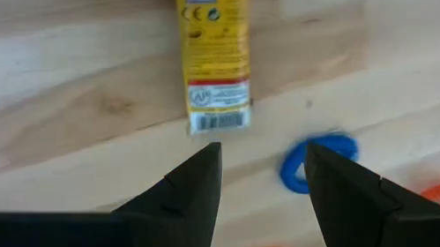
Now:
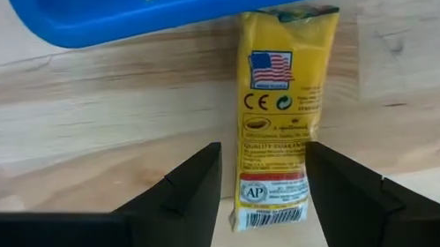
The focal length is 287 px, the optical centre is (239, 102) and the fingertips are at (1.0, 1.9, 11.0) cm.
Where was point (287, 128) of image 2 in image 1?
[220, 36]
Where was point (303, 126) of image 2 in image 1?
[233, 35]
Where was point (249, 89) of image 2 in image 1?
[184, 3]
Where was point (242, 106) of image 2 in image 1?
[181, 19]
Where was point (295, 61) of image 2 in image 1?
out of view
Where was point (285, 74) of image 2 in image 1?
out of view
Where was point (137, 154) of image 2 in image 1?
[98, 83]
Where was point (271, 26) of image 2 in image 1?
out of view
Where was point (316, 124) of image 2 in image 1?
[245, 35]
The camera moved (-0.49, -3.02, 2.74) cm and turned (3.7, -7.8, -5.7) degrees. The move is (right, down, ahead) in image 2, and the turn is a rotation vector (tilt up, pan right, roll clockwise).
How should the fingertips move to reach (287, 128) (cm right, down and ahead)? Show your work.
In image 1: (220, 36)
Lens distortion: small
Corrected for the turn = (220, 36) rotated by (-3.7, 7.8, 5.7) degrees = (265, 56)
Parallax in y = 56 - 128 = -72 px
Pixels from centre = 56 - 102 = -46 px
Depth = (focal length * move down - pixels from centre * move ahead) / parallax = (287 * (-3.02) - (-46) * 2.74) / (-72) = (-866.74 - (-126.04)) / (-72) = -740.7 / (-72) = 10.3 cm
Right of the camera = (x - centre x) * depth / focal length = (287 - 239) * 10.3 / 287 = 1.7 cm
Down from the camera = (y - centre y) * depth / focal length = (128 - 102) * 10.3 / 287 = 0.9 cm
Offset = (right, down, depth) - fingertips = (1.7, 0.9, 10.3) - (1.0, 1.9, 11.0) = (0.7, -1.0, -0.7) cm
Is that point where the fingertips would close? maybe
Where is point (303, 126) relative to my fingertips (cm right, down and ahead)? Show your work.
In image 1: (233, 35)
Lens distortion: small
Corrected for the turn = (233, 35) rotated by (-3.7, 7.8, 5.7) degrees = (278, 56)
Parallax in y = 56 - 126 = -70 px
Pixels from centre = 56 - 102 = -46 px
Depth = (focal length * move down - pixels from centre * move ahead) / parallax = (287 * (-3.02) - (-46) * 2.74) / (-70) = (-866.74 - (-126.04)) / (-70) = -740.7 / (-70) = 10.6 cm
Right of the camera = (x - centre x) * depth / focal length = (303 - 239) * 10.6 / 287 = 2.4 cm
Down from the camera = (y - centre y) * depth / focal length = (126 - 102) * 10.6 / 287 = 0.9 cm
Offset = (right, down, depth) - fingertips = (2.4, 0.9, 10.6) - (1.0, 1.9, 11.0) = (1.4, -1.0, -0.4) cm
Is that point where the fingertips would close? maybe
